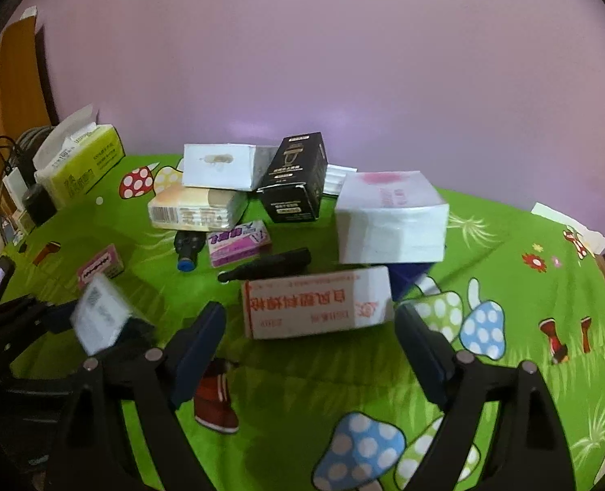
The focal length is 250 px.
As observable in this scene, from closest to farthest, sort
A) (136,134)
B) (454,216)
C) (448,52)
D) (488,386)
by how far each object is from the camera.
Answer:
1. (488,386)
2. (448,52)
3. (454,216)
4. (136,134)

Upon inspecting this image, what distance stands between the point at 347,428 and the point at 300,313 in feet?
0.232

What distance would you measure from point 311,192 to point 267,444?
6.66 inches

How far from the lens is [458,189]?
24.8 centimetres

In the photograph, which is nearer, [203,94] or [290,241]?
[290,241]

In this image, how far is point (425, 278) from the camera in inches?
6.71

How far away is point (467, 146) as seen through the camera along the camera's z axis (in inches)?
8.28

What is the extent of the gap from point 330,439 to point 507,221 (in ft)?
0.926

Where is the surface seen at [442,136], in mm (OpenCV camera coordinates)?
(145, -113, 212)

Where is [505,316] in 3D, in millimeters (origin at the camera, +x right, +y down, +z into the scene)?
(159, 58, 142)

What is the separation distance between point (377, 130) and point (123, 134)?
0.361 meters

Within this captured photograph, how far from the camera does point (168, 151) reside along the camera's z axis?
0.965 ft

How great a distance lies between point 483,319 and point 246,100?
300mm

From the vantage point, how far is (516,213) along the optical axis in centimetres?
22.6

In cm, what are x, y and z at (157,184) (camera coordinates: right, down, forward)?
(-17.4, -7.0, 25.4)

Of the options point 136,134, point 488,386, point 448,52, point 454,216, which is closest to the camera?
point 488,386

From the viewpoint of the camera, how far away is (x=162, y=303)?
156 millimetres

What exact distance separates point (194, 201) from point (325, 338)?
13.5 centimetres

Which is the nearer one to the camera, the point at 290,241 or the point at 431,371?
the point at 431,371

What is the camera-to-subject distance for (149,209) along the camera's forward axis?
0.575 ft

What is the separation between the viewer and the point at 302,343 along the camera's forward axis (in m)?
0.141

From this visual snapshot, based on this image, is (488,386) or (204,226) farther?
(204,226)

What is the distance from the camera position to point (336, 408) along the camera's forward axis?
114mm
